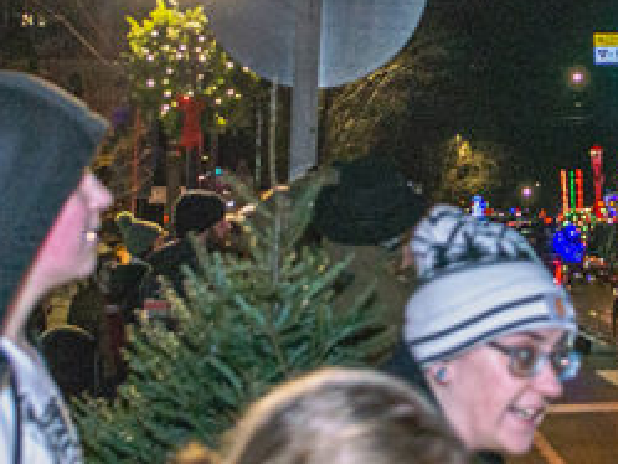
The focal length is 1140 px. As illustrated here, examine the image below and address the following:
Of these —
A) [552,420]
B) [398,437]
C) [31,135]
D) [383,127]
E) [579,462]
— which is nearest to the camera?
[398,437]

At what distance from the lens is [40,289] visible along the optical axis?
1956mm

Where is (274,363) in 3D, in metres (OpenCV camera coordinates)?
(-0.08, 0.32, 2.82)

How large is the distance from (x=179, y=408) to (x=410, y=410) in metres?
1.58

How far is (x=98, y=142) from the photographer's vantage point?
190 cm

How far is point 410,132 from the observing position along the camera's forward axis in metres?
26.7

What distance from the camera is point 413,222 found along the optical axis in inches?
154

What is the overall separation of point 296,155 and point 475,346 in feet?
5.77

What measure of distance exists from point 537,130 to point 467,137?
16090 millimetres

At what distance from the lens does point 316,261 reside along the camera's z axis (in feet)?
10.0

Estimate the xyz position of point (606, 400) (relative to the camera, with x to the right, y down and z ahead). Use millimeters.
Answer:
(3312, 1889, 12370)

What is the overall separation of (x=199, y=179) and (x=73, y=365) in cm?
1808

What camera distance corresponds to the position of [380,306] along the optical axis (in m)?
3.17

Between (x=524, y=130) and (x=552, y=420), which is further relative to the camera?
(x=524, y=130)

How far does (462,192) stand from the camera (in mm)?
51835

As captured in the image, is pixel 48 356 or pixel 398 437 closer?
pixel 398 437

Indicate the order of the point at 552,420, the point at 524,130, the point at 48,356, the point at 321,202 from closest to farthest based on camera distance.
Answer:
the point at 321,202
the point at 48,356
the point at 552,420
the point at 524,130

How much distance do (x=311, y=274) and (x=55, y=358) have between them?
4244 mm

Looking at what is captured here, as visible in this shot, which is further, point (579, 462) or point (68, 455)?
point (579, 462)

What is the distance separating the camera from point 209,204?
6.40 m

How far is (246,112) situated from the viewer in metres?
24.2

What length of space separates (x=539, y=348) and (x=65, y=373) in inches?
191

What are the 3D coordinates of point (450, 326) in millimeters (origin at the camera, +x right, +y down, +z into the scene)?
(296, 196, 2357)
